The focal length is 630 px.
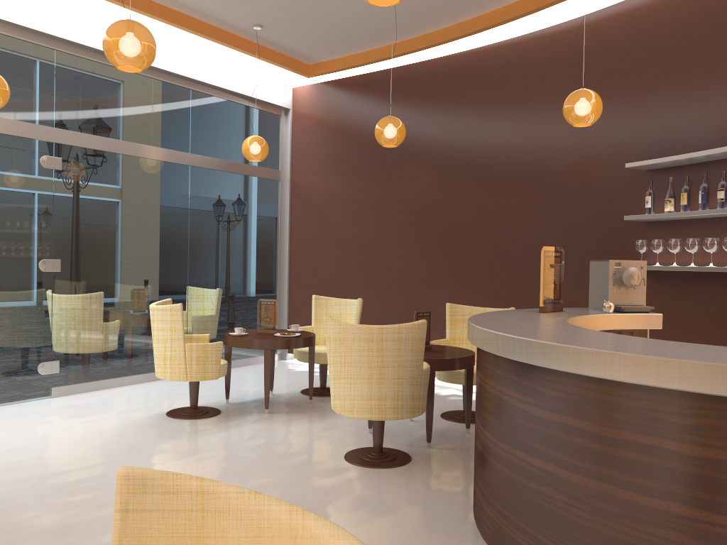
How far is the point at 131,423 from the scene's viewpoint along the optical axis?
5.29 metres

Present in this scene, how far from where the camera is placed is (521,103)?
21.6 feet

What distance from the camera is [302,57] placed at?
8.04 m

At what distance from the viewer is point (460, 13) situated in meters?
6.54

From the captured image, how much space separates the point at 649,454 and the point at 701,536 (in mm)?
283

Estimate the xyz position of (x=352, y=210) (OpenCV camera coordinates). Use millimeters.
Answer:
(-142, -803, 8139)

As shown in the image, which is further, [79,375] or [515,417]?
[79,375]

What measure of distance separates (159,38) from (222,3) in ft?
3.32

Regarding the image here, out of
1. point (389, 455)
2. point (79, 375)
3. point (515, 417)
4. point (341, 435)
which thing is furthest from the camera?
point (79, 375)

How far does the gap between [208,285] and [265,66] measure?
2.89 meters

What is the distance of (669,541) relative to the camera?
208 cm

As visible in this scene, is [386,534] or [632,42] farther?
[632,42]

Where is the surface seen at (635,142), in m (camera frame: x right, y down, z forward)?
(2.40, -1.14, 5.56)

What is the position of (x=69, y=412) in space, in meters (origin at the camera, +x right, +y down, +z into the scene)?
(-2.62, 1.25, 5.61)

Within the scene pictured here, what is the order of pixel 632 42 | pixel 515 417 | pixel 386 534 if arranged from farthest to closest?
pixel 632 42
pixel 386 534
pixel 515 417

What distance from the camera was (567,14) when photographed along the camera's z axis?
20.4 ft

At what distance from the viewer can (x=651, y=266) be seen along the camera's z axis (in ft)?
16.8

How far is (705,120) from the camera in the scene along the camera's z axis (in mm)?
4976

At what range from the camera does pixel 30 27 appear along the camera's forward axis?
230 inches

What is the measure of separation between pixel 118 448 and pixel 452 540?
8.71 feet

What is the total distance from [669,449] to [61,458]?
388 cm

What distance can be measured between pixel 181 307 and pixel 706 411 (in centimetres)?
418

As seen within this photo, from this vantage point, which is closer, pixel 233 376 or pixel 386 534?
pixel 386 534
